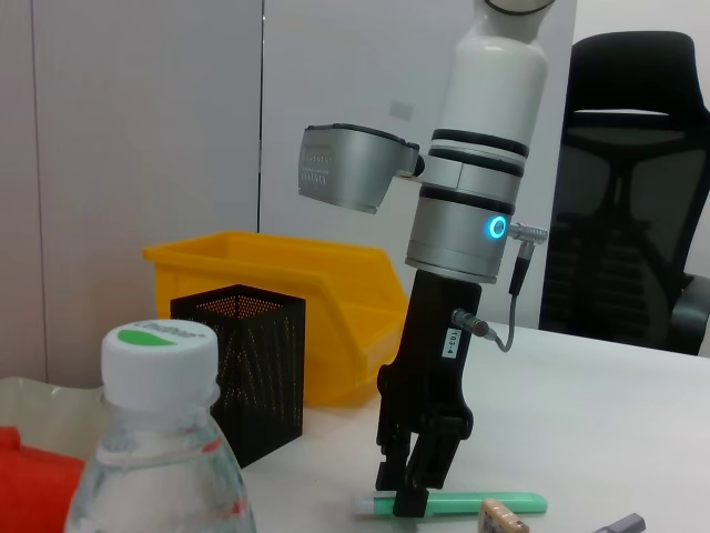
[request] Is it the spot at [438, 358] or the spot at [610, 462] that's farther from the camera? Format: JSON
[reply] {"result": "spot at [610, 462]"}
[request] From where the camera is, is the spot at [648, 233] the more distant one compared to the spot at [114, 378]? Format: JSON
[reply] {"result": true}
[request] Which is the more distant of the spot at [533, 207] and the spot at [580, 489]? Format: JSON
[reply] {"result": "spot at [533, 207]"}
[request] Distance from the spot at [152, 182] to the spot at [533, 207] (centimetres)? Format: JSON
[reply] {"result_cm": 46.5}
